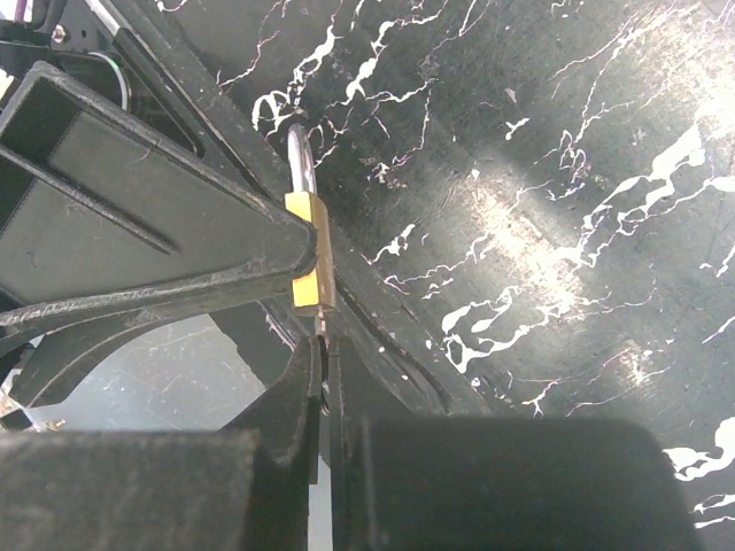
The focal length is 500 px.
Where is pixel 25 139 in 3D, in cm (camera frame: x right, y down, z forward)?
(-8.5, -3.4, 11.8)

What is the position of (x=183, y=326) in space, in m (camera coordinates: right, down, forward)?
(-0.172, 0.048, 0.454)

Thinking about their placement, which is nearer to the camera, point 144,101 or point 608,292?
point 608,292

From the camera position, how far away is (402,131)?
324mm

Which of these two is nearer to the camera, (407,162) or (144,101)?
(407,162)

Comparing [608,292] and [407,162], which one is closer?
[608,292]

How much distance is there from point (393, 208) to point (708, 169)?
174 mm

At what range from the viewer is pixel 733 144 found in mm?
259

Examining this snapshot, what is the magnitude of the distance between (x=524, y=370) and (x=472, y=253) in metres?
0.09

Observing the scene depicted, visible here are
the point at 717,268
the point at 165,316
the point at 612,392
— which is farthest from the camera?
the point at 612,392

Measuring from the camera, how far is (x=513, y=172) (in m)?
0.30

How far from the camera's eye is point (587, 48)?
272 millimetres

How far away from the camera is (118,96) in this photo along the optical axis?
1.249ft

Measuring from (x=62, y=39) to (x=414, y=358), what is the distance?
398 millimetres

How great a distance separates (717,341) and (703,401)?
37mm

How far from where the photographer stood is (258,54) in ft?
1.15

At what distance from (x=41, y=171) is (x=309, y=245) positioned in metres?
0.07

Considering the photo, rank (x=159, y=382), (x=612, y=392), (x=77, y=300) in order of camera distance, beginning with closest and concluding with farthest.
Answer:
1. (x=77, y=300)
2. (x=612, y=392)
3. (x=159, y=382)

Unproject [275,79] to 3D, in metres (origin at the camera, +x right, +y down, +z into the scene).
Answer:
(-0.066, -0.139, 0.350)

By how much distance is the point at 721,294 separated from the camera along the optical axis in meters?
0.28

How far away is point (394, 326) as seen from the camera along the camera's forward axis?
0.37m

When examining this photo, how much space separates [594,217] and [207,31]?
11.68 inches

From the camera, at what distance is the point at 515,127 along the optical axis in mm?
297
